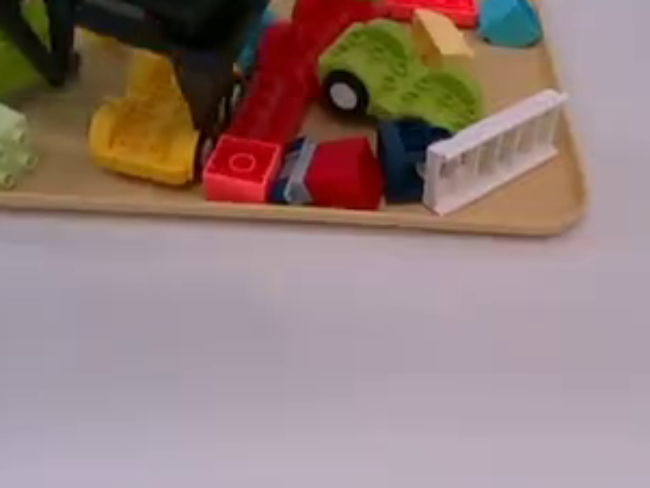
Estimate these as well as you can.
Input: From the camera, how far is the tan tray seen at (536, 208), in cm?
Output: 47.1
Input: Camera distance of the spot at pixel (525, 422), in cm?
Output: 37.8
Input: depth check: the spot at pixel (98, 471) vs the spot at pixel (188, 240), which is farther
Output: spot at pixel (188, 240)
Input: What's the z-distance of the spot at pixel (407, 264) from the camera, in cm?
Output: 44.1
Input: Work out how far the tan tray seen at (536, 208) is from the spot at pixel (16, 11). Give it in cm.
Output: 27.6
